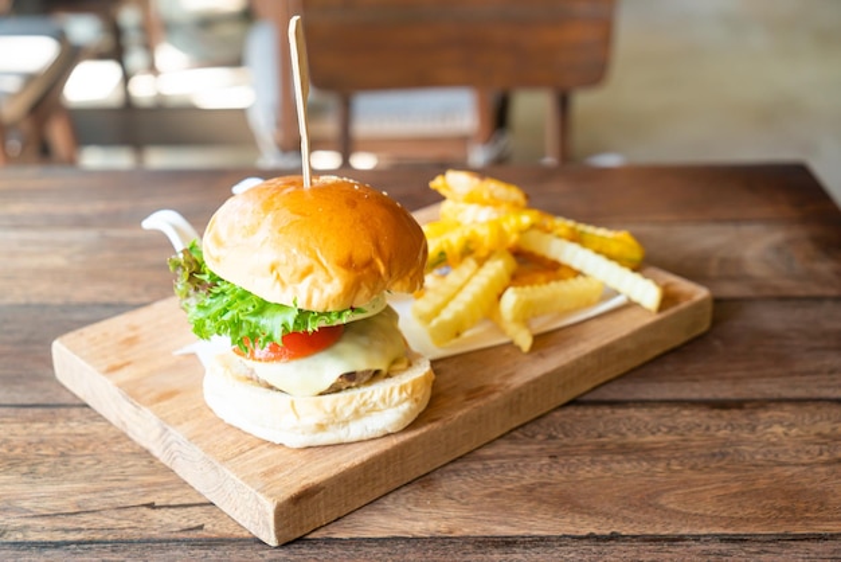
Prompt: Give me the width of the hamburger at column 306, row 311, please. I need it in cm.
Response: 10.4

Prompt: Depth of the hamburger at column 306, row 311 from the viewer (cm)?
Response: 75.5

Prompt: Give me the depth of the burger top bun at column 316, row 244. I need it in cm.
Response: 75.2

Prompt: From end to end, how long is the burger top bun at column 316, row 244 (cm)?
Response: 10.1

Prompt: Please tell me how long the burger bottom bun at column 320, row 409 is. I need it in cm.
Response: 10.0

